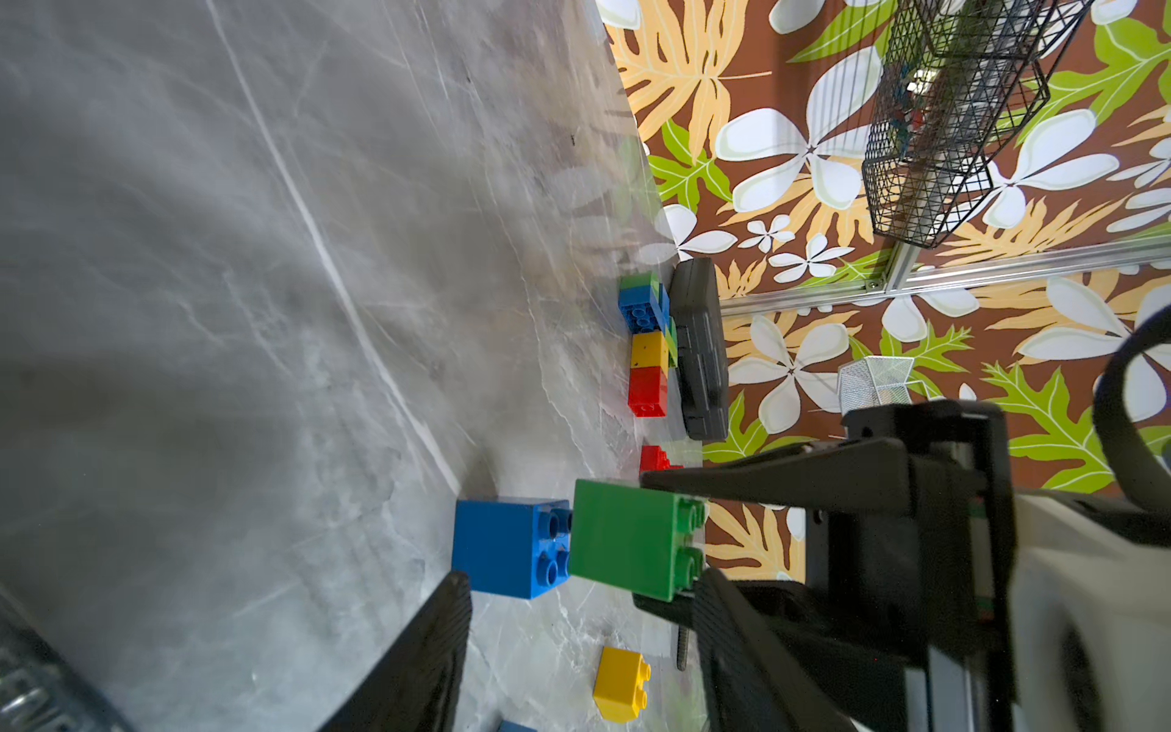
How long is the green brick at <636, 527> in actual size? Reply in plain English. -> Along its longest axis, the green brick at <636, 527> measures 4.6 cm.
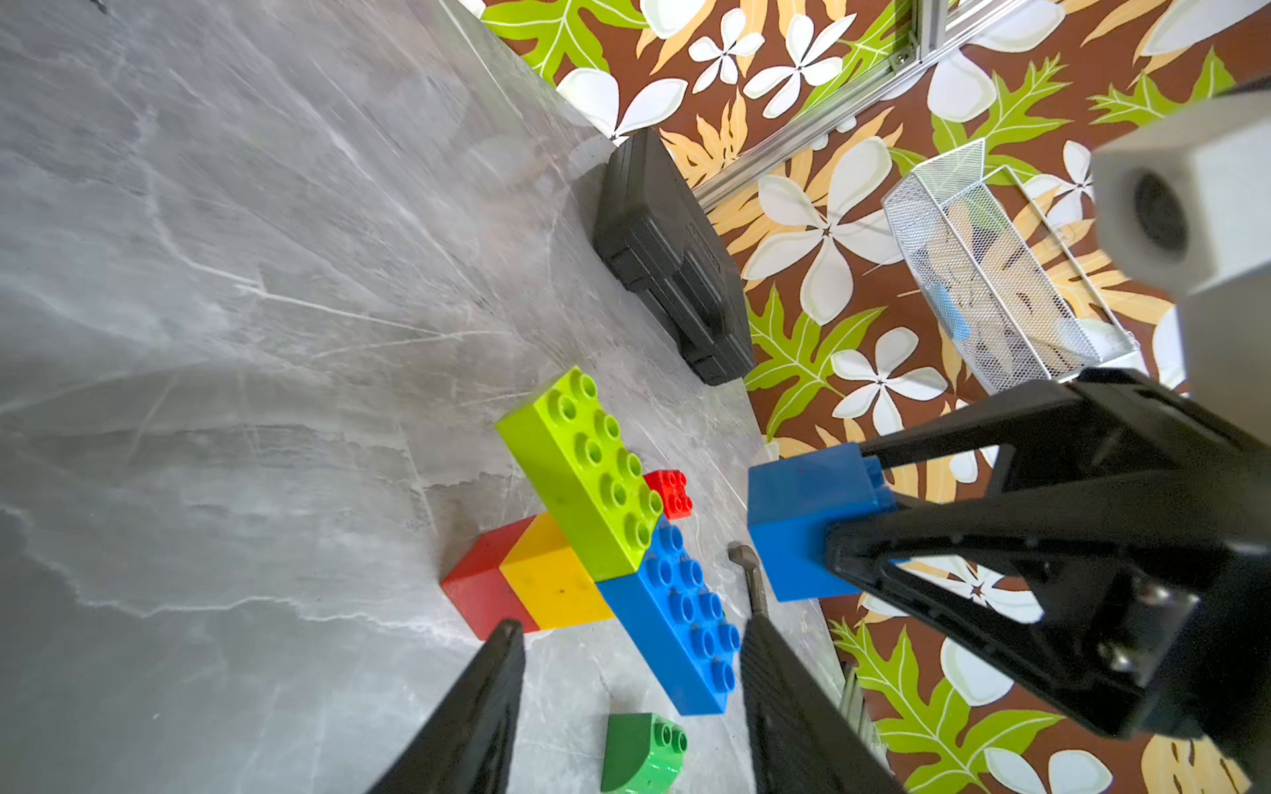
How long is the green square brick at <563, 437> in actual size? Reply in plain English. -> Along its longest axis, the green square brick at <563, 437> measures 6.4 cm.
